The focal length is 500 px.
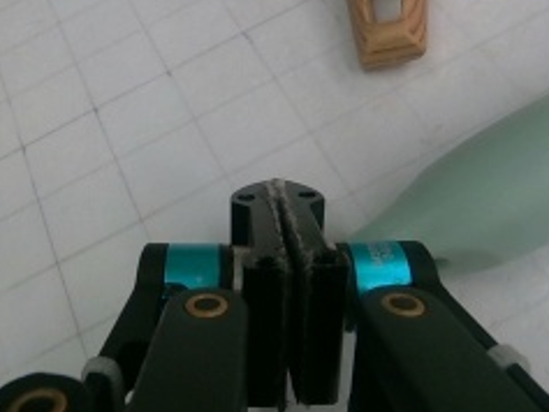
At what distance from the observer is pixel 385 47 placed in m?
0.122

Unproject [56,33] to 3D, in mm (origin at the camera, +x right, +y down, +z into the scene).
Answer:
(-69, -55, 153)

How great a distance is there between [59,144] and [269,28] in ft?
0.222

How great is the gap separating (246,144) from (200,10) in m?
0.050

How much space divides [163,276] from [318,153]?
5.8cm

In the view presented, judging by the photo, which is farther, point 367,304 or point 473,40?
point 473,40

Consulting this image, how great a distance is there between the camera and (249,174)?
124mm

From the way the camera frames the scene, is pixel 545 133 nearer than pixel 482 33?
Yes

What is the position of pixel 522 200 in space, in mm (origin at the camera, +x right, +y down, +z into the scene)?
(48, -1, 103)

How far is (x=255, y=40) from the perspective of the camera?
141 mm

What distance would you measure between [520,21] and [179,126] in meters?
0.090

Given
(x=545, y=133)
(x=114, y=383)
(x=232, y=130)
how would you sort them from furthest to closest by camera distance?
(x=232, y=130) > (x=545, y=133) > (x=114, y=383)

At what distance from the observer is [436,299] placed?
72mm

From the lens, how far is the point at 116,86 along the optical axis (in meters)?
0.141

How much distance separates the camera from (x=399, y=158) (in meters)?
0.121

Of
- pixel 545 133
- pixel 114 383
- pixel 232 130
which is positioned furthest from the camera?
pixel 232 130

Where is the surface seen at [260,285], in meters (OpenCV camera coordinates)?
(-0.002, 0.012, 0.075)

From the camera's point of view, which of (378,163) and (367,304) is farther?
(378,163)

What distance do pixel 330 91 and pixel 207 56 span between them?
0.121 feet

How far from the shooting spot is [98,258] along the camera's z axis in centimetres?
12.0

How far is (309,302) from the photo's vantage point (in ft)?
0.244

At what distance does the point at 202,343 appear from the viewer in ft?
0.199

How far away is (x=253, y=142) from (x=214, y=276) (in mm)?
55
